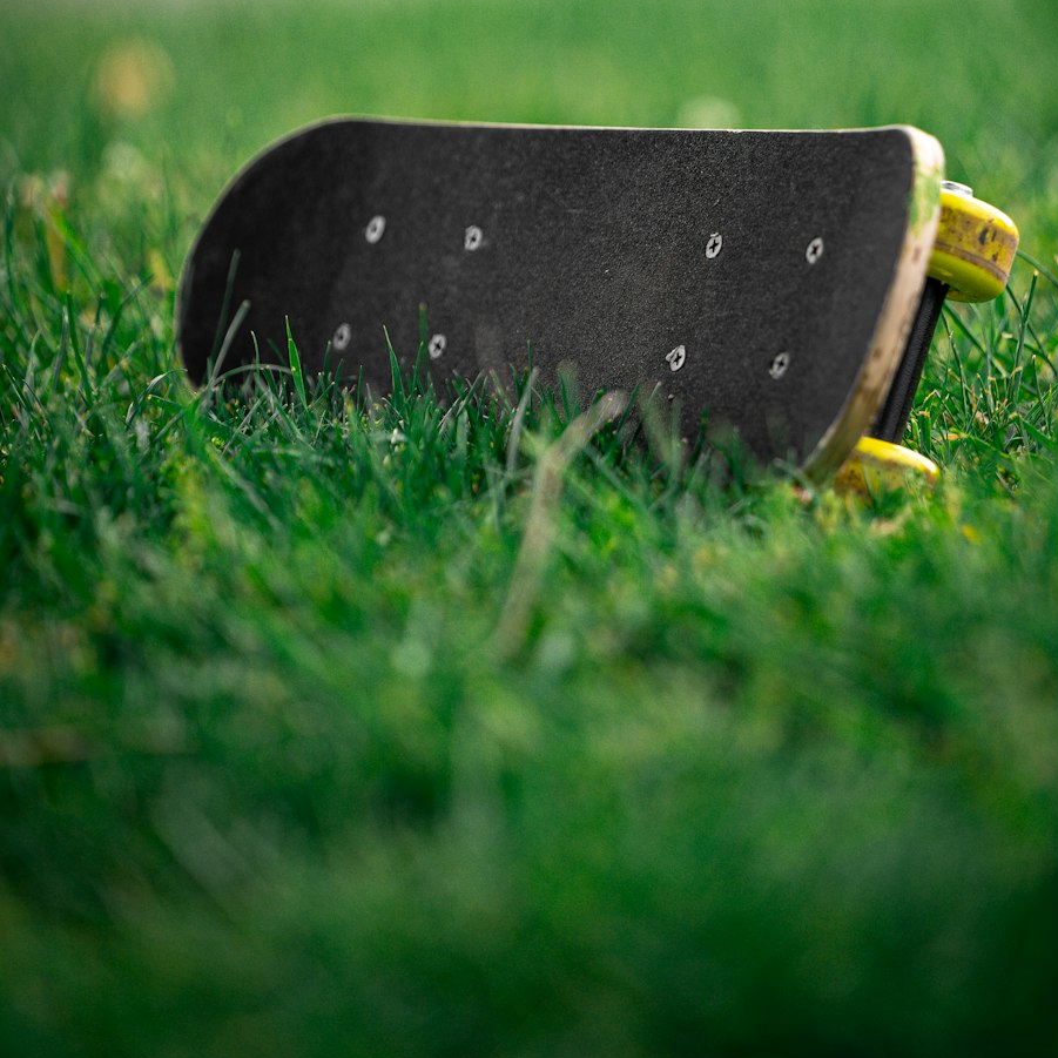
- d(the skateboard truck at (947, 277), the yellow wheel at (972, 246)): 0.018 m.
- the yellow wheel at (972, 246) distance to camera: 0.900 m.
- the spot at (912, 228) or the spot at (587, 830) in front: The spot at (587, 830).
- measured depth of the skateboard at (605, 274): 0.997 m.
